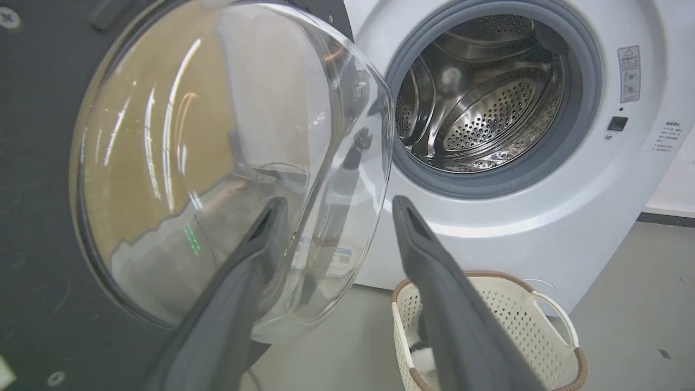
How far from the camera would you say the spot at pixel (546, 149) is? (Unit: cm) It's roughly 46.0 centimetres from the lens.
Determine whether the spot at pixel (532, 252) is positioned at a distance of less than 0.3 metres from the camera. No.
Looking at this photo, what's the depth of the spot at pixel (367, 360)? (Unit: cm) The camera is 56.3 centimetres from the spot at pixel (367, 360).
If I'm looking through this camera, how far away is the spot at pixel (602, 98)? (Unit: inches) I'd say 15.2 inches.
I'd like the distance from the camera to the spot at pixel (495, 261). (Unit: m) 0.558 metres, roughly.
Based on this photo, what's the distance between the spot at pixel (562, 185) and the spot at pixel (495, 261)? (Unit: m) 0.197 metres
